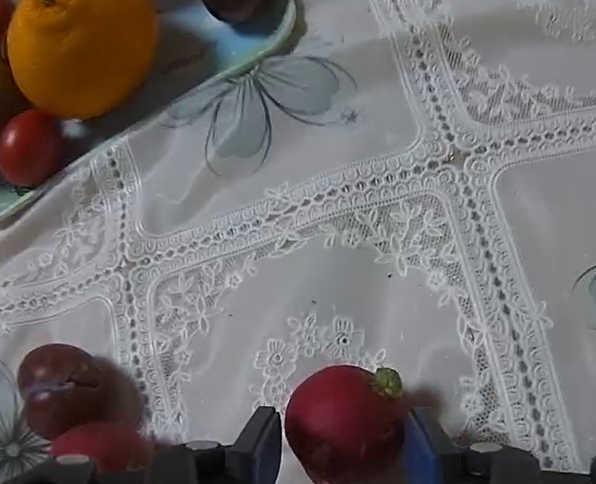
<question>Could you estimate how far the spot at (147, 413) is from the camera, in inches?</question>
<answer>About 8.1 in.</answer>
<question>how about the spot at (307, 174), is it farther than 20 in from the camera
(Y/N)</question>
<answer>N</answer>
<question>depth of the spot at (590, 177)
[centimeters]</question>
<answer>The spot at (590, 177) sits about 18.9 cm away.</answer>
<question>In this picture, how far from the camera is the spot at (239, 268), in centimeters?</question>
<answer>The camera is 21.6 cm from the spot at (239, 268).</answer>
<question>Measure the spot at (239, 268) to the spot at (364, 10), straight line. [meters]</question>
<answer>Approximately 0.123 m.</answer>
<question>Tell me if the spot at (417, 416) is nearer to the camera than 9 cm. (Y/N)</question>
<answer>N</answer>
